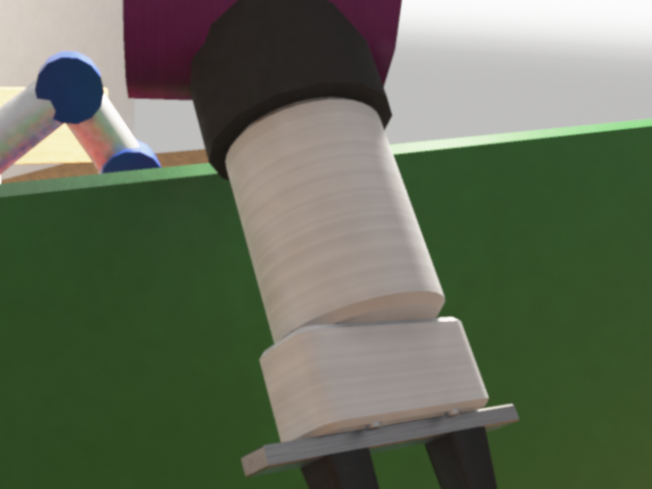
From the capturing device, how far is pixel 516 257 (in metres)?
0.510

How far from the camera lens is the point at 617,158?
55.6cm

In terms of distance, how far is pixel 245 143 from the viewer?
0.269 meters

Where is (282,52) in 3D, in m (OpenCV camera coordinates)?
(-0.014, -0.063, 0.266)

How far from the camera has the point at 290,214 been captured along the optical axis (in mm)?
254

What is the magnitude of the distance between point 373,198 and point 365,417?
6.8 cm

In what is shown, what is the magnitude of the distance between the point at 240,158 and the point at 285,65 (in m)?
0.034

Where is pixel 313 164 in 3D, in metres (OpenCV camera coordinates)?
(-0.004, -0.025, 0.257)

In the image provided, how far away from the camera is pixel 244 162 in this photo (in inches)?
10.60

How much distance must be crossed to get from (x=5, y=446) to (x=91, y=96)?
728 mm

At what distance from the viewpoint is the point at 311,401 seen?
22.9cm

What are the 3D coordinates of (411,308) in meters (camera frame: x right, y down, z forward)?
(0.026, 0.020, 0.252)

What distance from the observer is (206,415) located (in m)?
0.377

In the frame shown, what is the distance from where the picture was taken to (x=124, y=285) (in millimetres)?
329

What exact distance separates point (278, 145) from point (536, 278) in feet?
1.026

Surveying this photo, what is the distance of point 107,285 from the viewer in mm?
324

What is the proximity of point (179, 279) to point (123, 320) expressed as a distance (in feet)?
0.098
